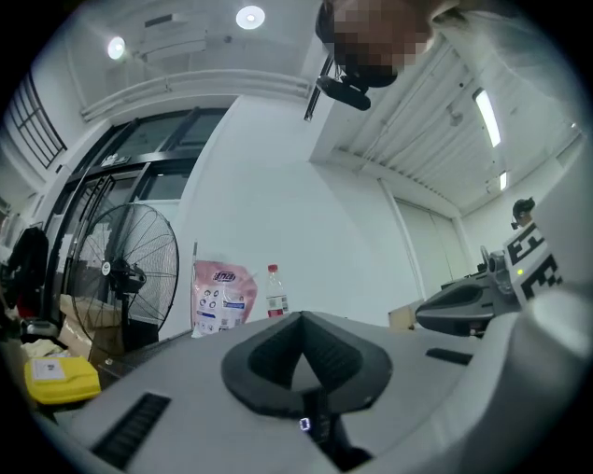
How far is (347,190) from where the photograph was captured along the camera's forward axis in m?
1.497

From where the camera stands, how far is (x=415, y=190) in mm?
2122

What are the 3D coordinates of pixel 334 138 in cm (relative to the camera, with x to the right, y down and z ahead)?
(38.9, -101.6, 125.1)

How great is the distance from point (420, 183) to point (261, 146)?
3.022 metres

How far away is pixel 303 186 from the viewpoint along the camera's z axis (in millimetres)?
1322

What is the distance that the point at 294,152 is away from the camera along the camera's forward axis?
1522 millimetres

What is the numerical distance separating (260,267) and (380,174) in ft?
6.897

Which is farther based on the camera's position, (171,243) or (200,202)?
(200,202)

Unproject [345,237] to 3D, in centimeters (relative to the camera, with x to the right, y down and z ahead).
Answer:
(43.9, 0.3, 120.7)

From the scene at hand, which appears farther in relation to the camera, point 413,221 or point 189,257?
point 413,221

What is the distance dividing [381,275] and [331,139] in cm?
143.3

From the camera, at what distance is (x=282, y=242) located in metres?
1.021

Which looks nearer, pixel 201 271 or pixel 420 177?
pixel 201 271

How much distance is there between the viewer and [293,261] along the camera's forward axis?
0.982 metres

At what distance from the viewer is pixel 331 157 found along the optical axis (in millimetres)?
1562

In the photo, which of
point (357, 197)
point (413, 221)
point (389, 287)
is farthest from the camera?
point (413, 221)

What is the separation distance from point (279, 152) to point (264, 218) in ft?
2.972

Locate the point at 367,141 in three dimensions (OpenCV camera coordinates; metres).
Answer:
(0.910, -1.245, 1.504)

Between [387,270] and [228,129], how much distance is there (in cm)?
243.9

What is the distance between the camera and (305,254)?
40.65 inches

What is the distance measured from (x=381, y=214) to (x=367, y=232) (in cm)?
44.9

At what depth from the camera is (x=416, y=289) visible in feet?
4.075

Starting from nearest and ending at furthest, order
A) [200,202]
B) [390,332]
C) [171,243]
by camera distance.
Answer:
[390,332] < [171,243] < [200,202]
